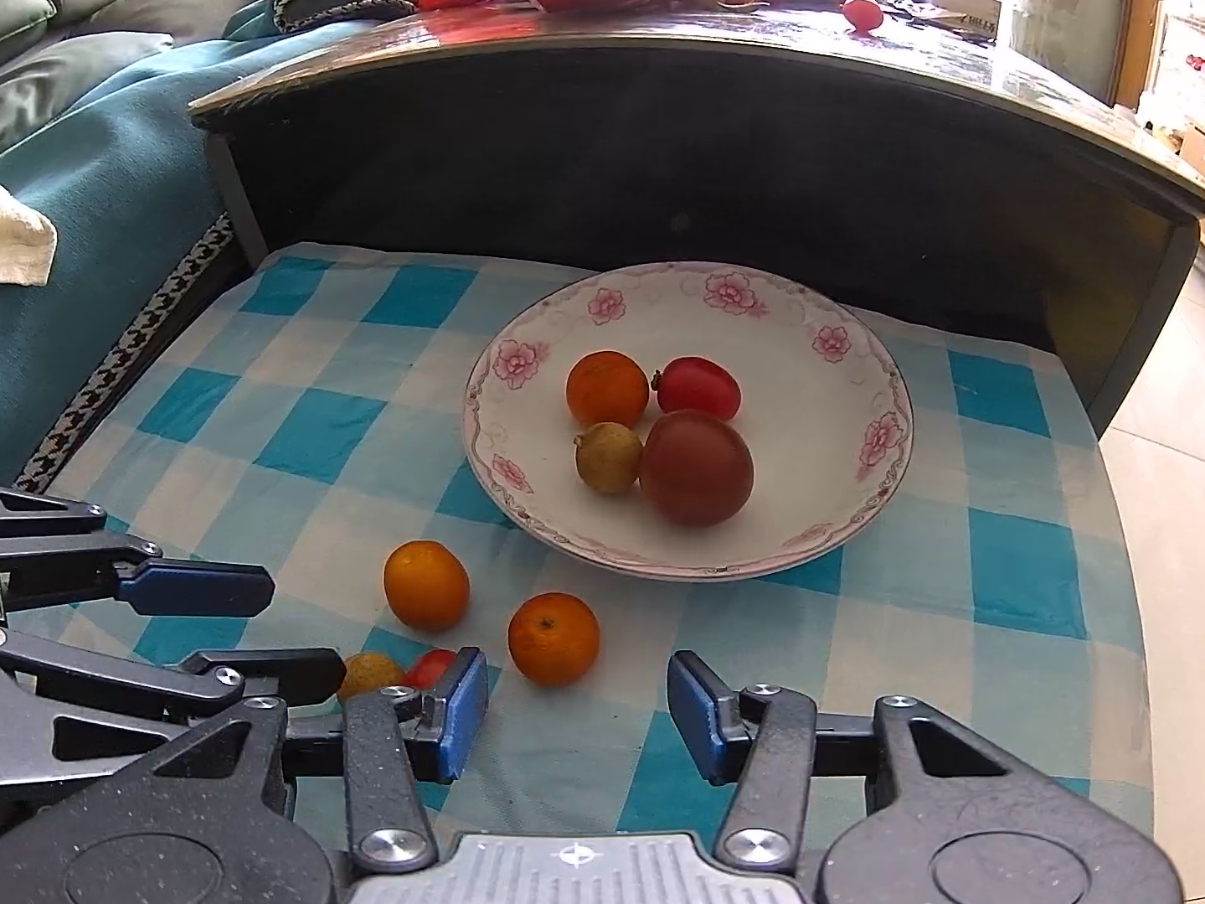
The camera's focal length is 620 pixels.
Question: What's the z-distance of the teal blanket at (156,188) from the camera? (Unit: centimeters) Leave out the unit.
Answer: 31.2

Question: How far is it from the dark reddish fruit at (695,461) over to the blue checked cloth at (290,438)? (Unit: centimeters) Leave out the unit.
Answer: 20.6

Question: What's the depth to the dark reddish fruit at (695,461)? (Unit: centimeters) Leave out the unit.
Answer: 20.8

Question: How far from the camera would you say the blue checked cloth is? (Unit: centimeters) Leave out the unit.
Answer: 29.3

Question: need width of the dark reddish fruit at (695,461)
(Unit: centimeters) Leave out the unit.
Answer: 3.9

